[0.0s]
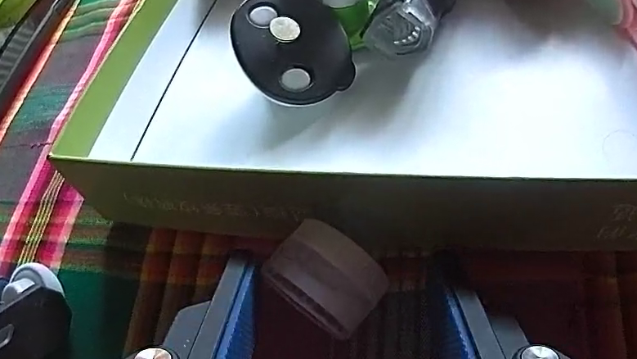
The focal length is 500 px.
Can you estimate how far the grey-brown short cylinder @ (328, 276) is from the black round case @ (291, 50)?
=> 8.4 cm
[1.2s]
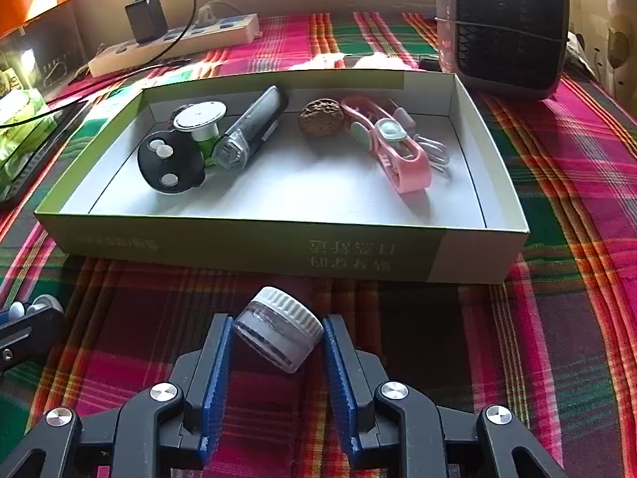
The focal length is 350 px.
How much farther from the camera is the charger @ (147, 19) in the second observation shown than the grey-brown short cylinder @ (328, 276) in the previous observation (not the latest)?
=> 29.0 cm
